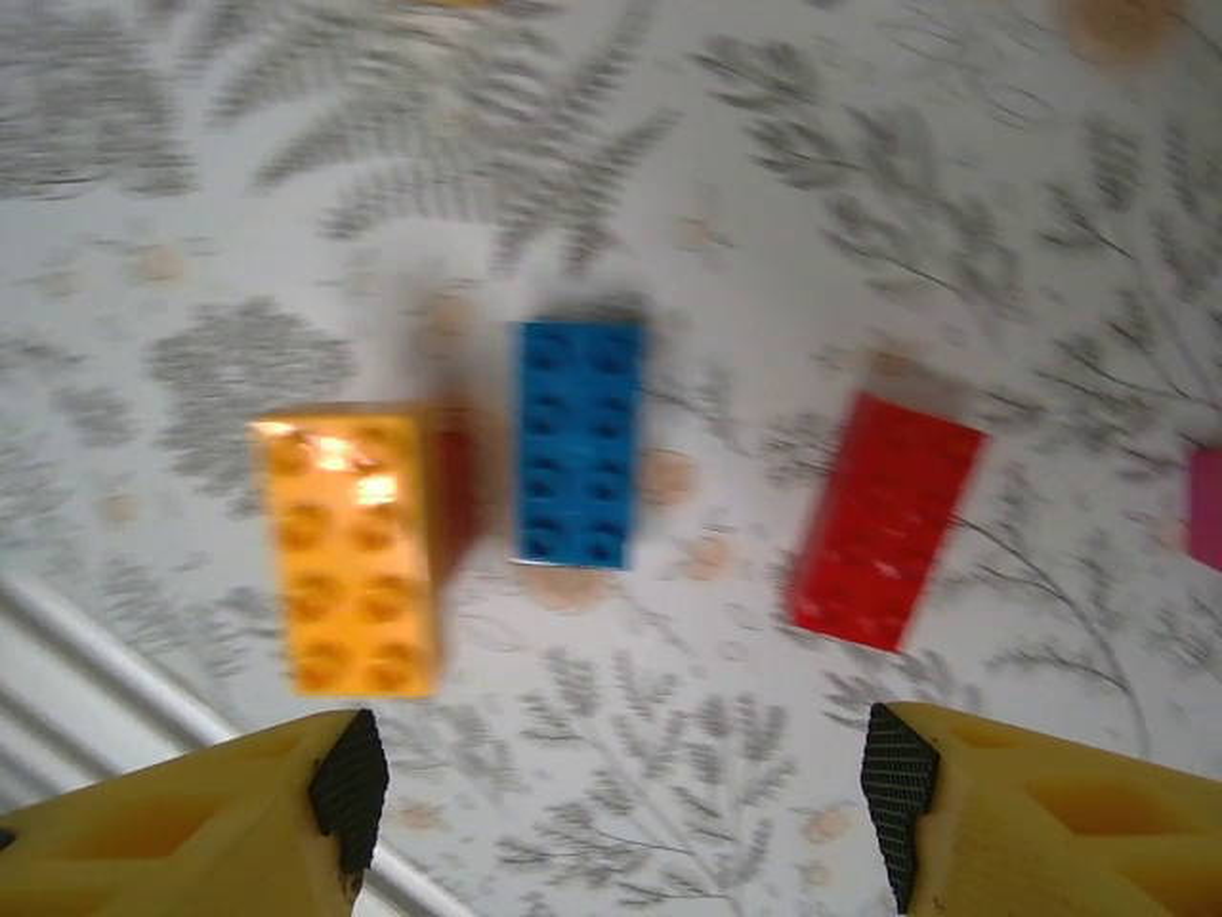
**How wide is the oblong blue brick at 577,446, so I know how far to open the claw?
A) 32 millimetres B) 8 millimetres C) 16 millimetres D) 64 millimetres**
A

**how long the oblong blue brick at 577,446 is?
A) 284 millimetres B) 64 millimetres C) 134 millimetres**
B

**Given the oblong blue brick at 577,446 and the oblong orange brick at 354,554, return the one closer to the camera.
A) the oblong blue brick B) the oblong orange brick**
B

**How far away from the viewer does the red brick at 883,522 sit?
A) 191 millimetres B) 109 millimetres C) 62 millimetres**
A

